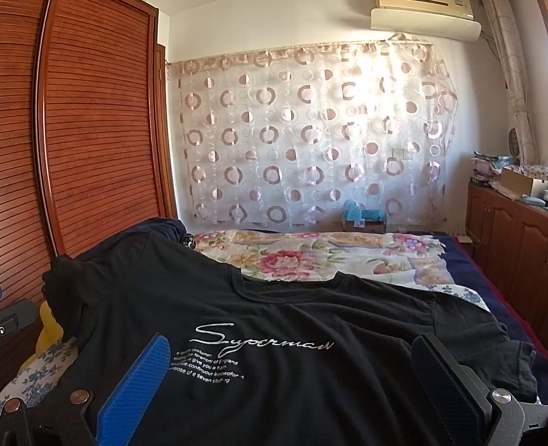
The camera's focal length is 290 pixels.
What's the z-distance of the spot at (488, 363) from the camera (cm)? 23.9 cm
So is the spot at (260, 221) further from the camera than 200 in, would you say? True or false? False
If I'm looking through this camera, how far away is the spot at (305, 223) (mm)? 2152 mm
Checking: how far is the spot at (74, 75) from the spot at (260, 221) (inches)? 66.2 in
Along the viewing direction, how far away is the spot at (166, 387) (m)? 0.252 m
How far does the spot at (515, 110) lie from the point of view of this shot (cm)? 130.7 cm
